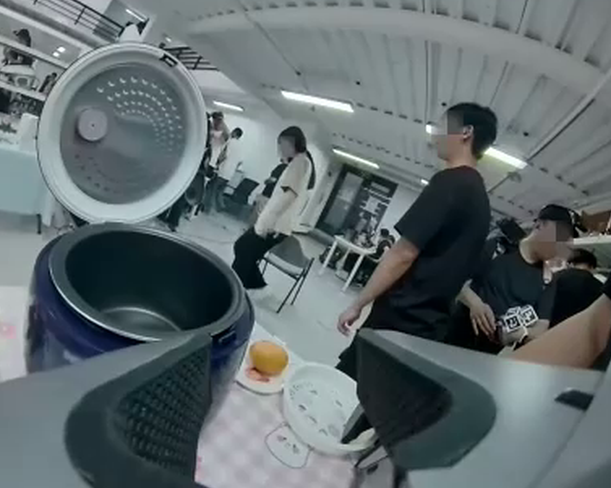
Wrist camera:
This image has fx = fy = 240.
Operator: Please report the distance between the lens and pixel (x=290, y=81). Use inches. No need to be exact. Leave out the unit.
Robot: 141
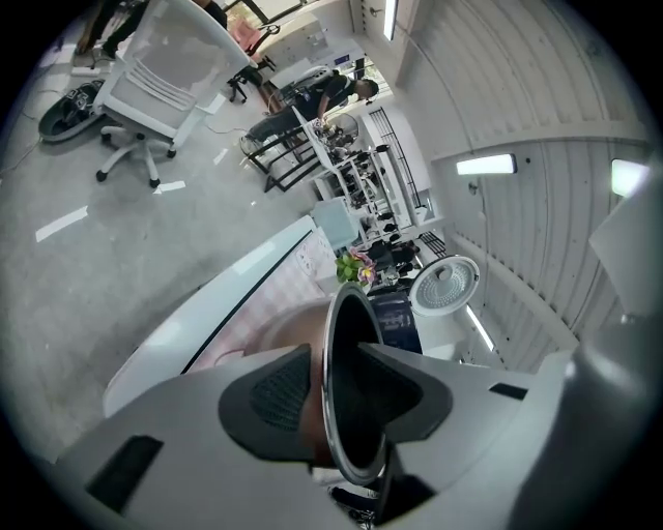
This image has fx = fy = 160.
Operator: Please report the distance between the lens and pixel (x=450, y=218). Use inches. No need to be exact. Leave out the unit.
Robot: 126
